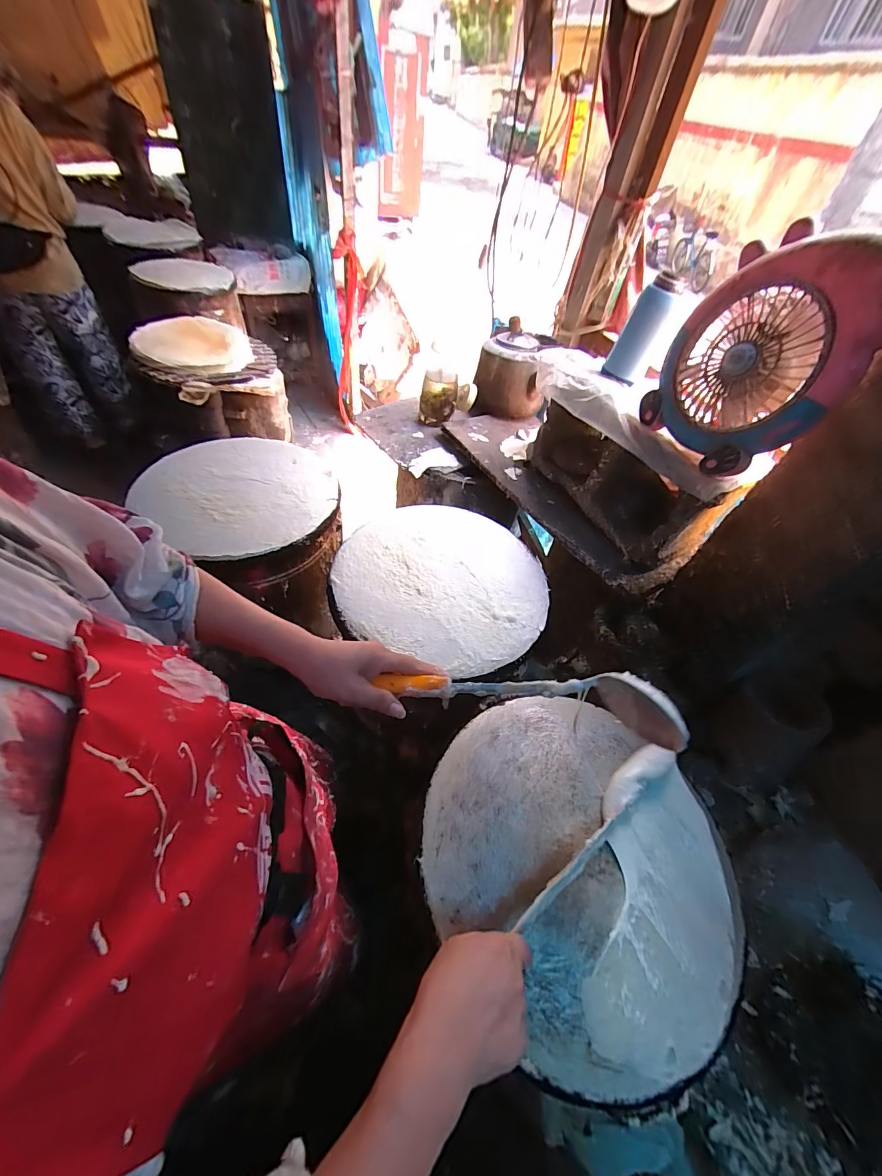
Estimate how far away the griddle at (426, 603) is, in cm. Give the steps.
Edges: (329, 592), (548, 592)
Actual span ≈ 38.2 cm
Span in the image = 548 - 329 = 219 px
Focal length ≈ 400 px
Depth = focal length · actual span / span in the image = 400 · 38.2 / 219 = 69.8 cm
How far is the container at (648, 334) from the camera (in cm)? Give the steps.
Edges: (676, 277), (621, 383)
Actual span ≈ 22.3 cm
Span in the image = √((676 - 621)² + (383 - 277)²) = 119 px
Depth = focal length · actual span / span in the image = 400 · 22.3 / 119 = 75.0 cm
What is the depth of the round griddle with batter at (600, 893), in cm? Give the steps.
Edges: (611, 672), (611, 1115)
Actual span ≈ 51.3 cm
Span in the image = 1115 - 672 = 443 px
Depth = focal length · actual span / span in the image = 400 · 51.3 / 443 = 46.3 cm
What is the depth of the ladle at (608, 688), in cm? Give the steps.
Edges: (379, 676), (688, 738)
Actual span ≈ 31.4 cm
Span in the image = √((688 - 379)² + (738 - 676)²) = 315 px
Depth = focal length · actual span / span in the image = 400 · 31.4 / 315 = 39.9 cm
